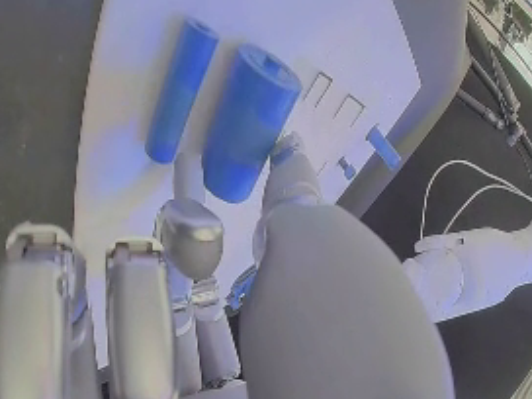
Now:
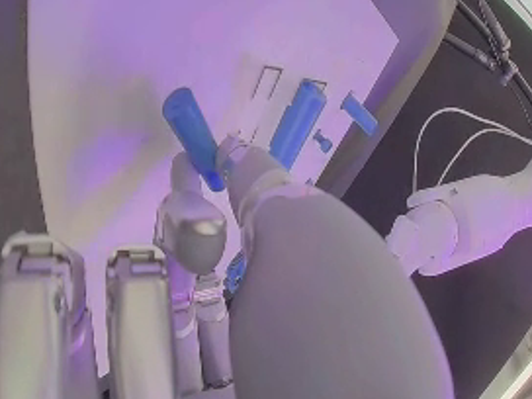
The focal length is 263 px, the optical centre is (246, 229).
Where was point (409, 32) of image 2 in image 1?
[431, 79]
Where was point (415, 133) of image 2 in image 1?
[425, 181]
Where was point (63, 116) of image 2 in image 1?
[131, 56]
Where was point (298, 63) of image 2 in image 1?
[344, 79]
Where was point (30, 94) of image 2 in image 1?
[104, 19]
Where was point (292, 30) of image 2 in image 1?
[342, 47]
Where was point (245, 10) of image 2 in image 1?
[310, 14]
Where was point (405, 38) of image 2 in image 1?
[427, 84]
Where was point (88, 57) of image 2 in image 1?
[171, 4]
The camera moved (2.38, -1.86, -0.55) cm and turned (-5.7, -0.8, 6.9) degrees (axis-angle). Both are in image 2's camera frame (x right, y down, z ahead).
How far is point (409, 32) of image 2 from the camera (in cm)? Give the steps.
Match in image 1: (431, 79)
Lens distortion: too large to triangulate
Depth ≈ 30.1 cm
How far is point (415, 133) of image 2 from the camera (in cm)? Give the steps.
Match in image 1: (425, 181)
Lens distortion: too large to triangulate
Depth ≈ 67.1 cm
